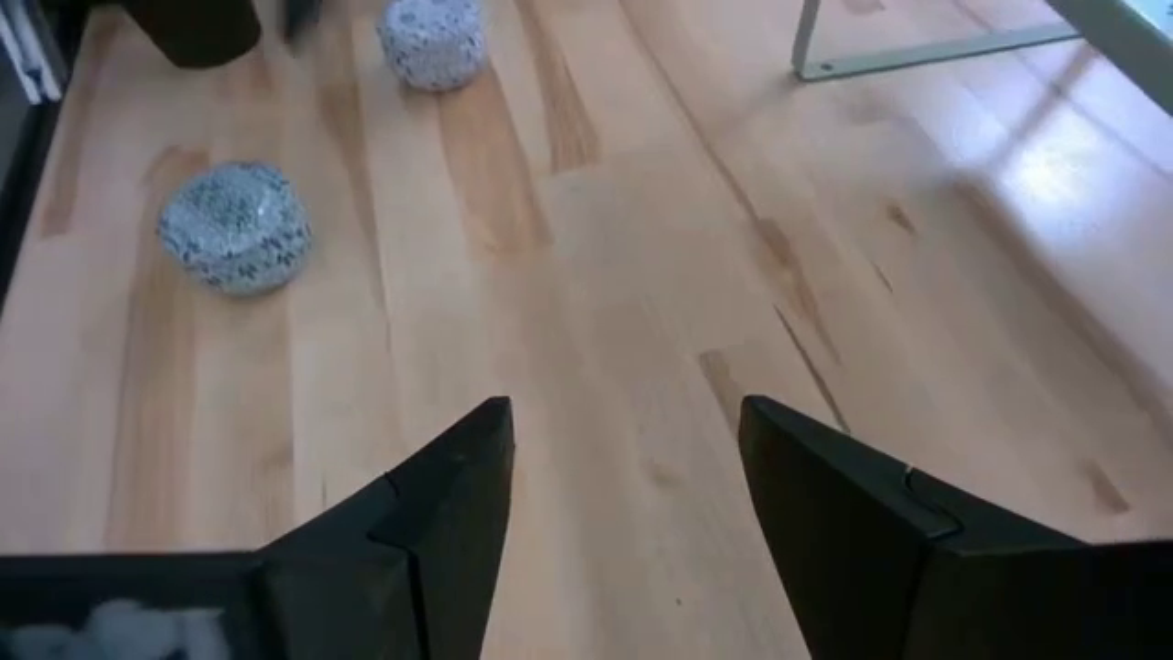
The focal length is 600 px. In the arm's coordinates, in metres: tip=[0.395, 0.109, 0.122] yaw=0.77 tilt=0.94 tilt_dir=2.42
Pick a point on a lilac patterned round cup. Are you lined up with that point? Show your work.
Lilac patterned round cup: pixel (422, 55)
Where the gripper would land, going straight down: (650, 570)
Gap right in the image ≈ -0.116 m
Gap up in the image ≈ 0.273 m
Image right, in the arm's axes = (cos(yaw), sin(yaw)) = (cos(0.77), sin(0.77)) = (0.718, 0.696)
Image up, in the arm's axes = (-sin(yaw), cos(yaw)) = (-0.696, 0.718)
Move = gap right * image right + gap up * image up = -0.116 * (0.718, 0.696) + 0.273 * (-0.696, 0.718) = (-0.273, 0.115) m
Goal = tip + move = (0.395, 0.109) + (-0.273, 0.115) = (0.122, 0.224) m
Length of the move = sqrt((-0.273)^2 + 0.115^2) = 0.296 m
Lined up (within 0.02 m)? 0.296 >= 0.02, so no
